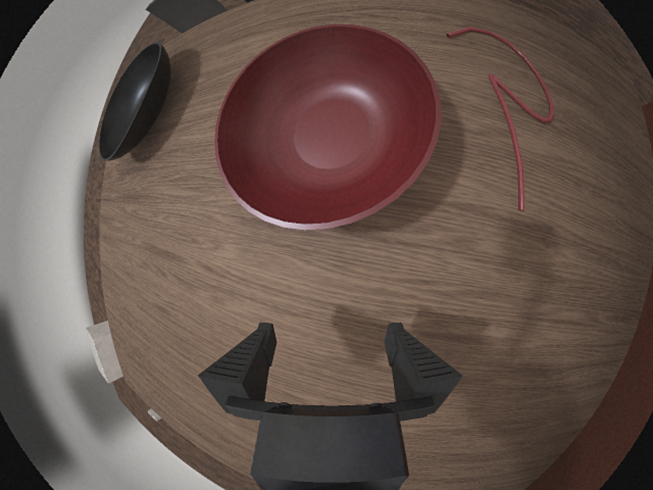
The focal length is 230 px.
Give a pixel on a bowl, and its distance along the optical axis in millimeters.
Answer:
(327,127), 155 millimeters

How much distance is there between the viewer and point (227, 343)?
205 millimetres

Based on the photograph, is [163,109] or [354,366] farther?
[163,109]

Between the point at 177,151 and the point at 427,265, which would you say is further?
the point at 177,151

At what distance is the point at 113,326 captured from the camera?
0.316 meters

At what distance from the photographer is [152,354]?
264mm

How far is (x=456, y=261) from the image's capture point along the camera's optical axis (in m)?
0.140

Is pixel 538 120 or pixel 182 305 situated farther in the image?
pixel 182 305

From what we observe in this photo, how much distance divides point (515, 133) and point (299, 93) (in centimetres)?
17.1

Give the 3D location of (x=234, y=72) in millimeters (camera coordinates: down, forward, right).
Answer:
(-183, 180, -98)

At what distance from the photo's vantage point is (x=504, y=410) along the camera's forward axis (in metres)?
0.129

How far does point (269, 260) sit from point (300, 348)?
0.079 m

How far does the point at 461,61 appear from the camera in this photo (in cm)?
12.1

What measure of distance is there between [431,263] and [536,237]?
0.091 metres

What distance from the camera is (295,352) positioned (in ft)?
0.596

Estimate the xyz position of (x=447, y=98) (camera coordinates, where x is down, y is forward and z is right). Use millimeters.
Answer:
(-111, 130, 91)

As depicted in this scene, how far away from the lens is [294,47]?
0.122 metres

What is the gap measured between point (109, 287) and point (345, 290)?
0.464 m
